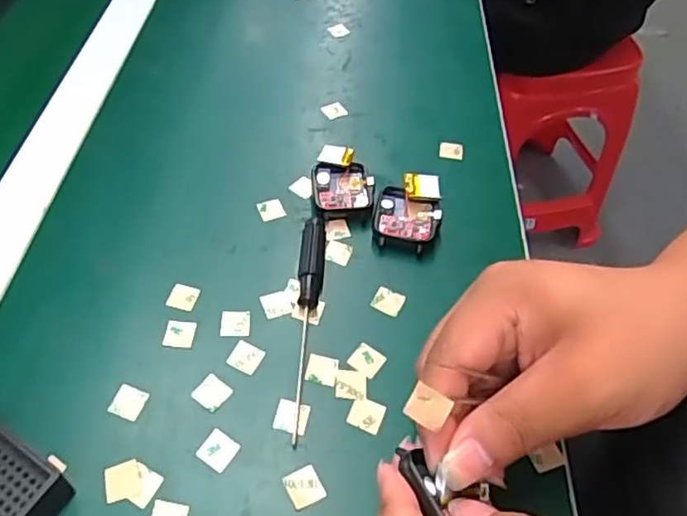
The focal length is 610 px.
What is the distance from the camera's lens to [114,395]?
300mm

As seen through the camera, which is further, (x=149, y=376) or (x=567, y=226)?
(x=567, y=226)

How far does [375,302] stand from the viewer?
34.8cm

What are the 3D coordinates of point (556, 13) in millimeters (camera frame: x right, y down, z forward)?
(309, -361, 908)

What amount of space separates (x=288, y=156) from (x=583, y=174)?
1292 mm

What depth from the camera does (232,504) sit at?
0.905 feet

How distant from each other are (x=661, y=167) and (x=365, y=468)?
6.184 ft

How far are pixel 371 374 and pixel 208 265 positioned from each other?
115 mm

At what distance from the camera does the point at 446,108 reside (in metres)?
0.46

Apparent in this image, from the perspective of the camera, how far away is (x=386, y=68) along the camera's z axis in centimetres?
49.6

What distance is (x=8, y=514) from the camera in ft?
0.82

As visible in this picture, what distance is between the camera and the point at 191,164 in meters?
0.41

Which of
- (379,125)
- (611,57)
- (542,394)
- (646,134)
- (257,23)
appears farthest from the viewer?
(646,134)

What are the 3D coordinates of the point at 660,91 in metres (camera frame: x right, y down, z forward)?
(0.923, -0.496, 1.871)

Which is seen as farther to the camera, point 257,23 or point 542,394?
point 257,23

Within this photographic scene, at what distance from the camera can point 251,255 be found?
1.192ft

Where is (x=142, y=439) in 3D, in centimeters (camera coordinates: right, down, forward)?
(-9.6, 8.5, 28.8)

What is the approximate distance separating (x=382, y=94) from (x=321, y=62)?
6.2 cm

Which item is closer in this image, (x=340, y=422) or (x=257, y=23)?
(x=340, y=422)

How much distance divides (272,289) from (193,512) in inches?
4.81

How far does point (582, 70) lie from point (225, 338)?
0.92 m

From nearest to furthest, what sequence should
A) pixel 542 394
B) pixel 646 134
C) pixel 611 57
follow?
pixel 542 394 → pixel 611 57 → pixel 646 134

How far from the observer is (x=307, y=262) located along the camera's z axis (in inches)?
13.75
